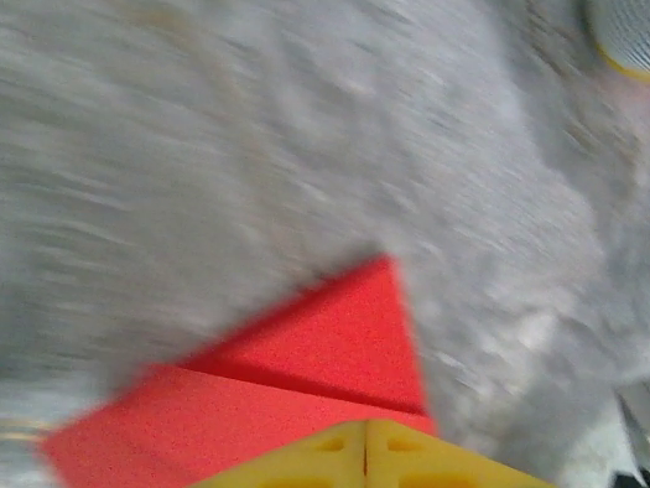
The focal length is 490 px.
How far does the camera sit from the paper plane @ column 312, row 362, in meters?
About 0.133 m.
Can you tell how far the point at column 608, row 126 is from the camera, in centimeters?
Close to 19.9 cm.
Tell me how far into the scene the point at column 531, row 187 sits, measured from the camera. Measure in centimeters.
Maybe 17.8 cm.
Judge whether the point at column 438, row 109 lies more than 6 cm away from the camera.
Yes
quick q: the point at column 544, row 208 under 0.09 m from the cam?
No
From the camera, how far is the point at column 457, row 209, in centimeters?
About 15.8 cm from the camera.
